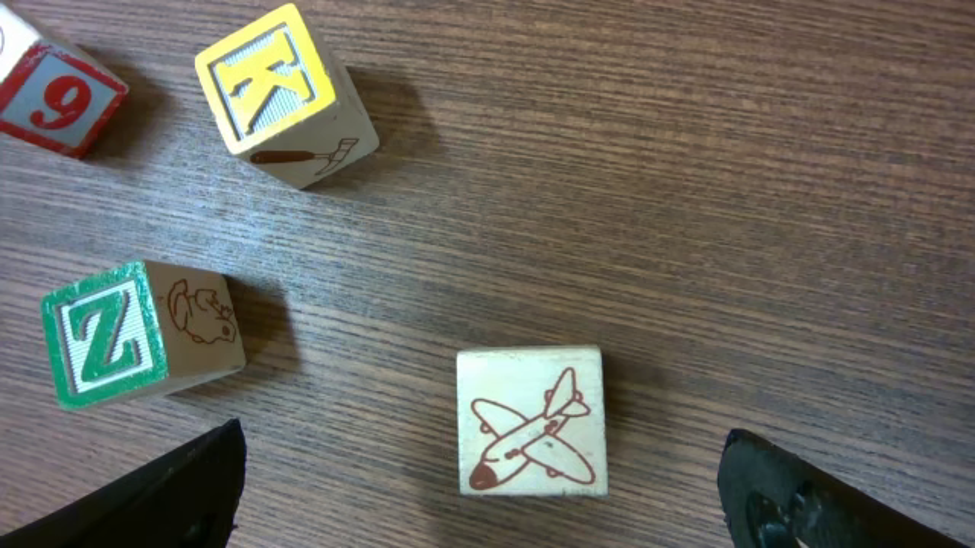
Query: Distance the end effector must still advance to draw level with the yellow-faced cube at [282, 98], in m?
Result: 0.050
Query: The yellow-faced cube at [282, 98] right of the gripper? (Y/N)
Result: N.
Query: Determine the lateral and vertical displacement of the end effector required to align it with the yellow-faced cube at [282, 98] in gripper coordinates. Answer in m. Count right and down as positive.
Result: [-0.047, -0.060]
